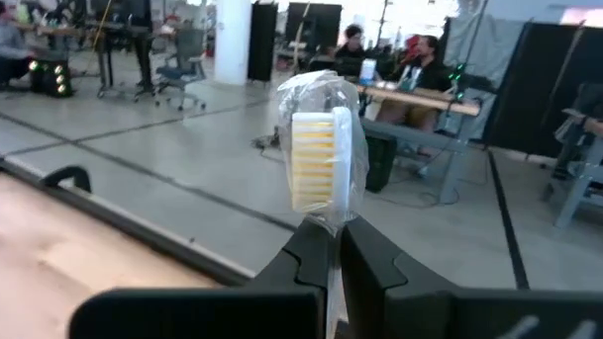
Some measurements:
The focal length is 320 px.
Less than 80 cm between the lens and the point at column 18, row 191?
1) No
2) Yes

2

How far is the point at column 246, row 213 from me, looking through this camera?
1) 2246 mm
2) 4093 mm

1

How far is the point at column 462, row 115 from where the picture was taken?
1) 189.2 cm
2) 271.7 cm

2

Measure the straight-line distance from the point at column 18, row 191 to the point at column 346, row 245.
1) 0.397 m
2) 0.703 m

2

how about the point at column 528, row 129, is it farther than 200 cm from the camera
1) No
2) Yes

2

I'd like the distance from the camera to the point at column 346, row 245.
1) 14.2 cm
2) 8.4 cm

2

